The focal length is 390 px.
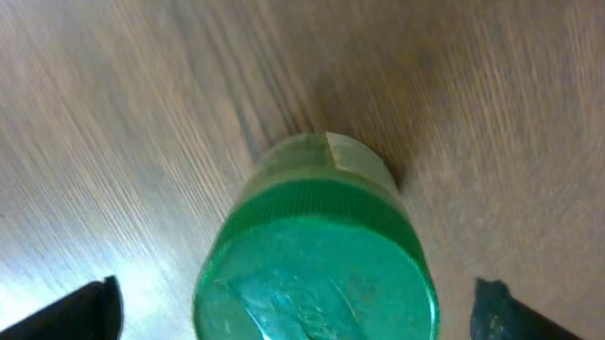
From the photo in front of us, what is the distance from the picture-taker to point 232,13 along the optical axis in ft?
0.50

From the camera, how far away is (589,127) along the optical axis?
0.16 meters

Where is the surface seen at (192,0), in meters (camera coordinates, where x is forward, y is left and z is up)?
(0.152, 0.045, 0.069)

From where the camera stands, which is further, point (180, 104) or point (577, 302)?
point (577, 302)

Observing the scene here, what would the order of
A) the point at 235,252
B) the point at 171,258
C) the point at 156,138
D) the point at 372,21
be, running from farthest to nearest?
the point at 171,258, the point at 156,138, the point at 372,21, the point at 235,252

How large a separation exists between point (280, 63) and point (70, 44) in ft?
0.30

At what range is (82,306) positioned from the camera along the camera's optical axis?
79 mm

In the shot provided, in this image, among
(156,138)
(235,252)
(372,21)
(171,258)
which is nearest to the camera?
(235,252)

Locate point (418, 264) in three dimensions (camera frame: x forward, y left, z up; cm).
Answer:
(9.5, -2.8, -2.3)

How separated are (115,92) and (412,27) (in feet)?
0.42

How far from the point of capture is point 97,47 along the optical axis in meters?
0.16

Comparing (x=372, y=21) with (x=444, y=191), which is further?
(x=444, y=191)

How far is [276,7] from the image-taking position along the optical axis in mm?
152

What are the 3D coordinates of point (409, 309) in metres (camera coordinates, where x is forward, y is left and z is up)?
(0.097, -0.027, -0.035)

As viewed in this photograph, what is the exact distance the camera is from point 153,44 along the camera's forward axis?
0.522 ft

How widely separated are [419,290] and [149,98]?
0.443 ft

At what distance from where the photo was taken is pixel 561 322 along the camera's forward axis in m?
0.19

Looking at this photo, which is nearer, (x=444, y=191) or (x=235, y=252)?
(x=235, y=252)

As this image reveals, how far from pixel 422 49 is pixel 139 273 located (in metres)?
0.17

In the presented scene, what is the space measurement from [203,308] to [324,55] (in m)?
0.11

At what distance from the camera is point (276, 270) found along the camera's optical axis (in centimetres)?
9.5

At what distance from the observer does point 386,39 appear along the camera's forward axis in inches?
6.04

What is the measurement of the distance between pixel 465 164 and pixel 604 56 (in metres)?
0.06
